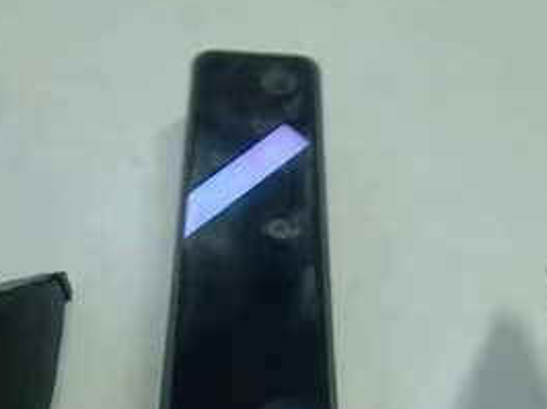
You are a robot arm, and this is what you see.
Q1. Given the point at 130,336 and the point at 527,130, return the one closer to the camera.
A1. The point at 130,336.

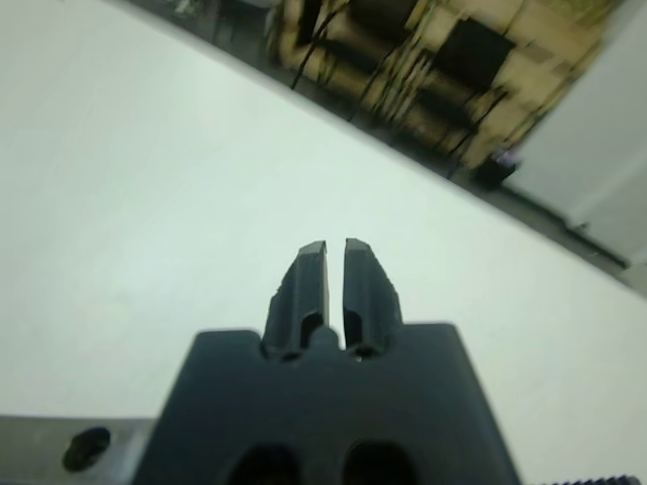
Q2. Given the point at 55,104 and the point at 108,368, return the one closer to the camera.
A2. The point at 108,368.

